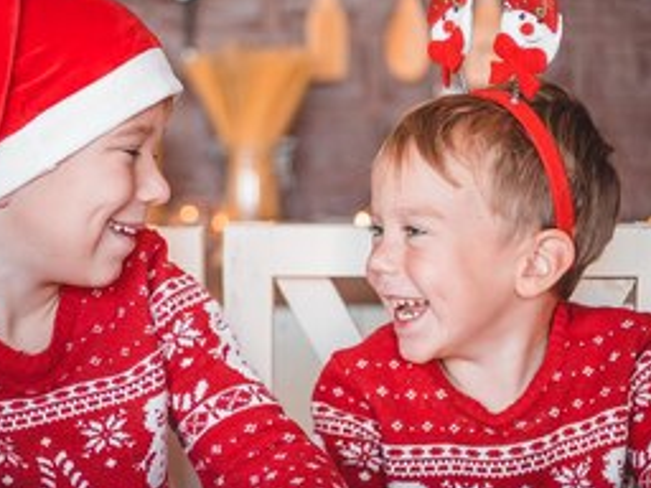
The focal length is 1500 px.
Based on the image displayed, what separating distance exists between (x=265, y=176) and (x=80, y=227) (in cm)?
129

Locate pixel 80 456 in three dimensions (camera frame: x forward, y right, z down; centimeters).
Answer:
(124, -20, 18)

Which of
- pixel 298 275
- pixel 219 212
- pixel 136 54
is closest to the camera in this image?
pixel 136 54

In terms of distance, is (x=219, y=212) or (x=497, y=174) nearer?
(x=497, y=174)

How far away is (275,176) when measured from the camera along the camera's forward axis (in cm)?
248

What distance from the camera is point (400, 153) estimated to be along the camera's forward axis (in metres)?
1.30

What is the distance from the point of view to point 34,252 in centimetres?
118

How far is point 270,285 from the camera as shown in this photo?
1.40 meters

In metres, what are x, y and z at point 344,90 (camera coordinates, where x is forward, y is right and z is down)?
(2.61, 0.03, -0.27)

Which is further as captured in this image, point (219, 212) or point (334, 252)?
point (219, 212)

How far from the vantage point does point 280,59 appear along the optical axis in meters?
2.43

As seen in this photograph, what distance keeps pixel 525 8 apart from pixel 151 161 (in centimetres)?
34

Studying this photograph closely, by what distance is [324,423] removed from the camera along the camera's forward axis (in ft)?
4.39

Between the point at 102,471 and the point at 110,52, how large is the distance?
350 mm

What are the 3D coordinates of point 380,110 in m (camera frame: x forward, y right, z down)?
(2.62, 0.09, -0.23)

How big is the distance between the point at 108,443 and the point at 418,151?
14.3 inches

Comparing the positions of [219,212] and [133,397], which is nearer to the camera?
[133,397]

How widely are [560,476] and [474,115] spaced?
0.32 meters

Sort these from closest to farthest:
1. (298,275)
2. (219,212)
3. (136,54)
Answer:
(136,54) < (298,275) < (219,212)

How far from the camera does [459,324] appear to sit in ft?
4.27

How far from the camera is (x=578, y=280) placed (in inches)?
54.7

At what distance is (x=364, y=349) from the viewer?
1.36m

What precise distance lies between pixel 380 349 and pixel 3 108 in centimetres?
43
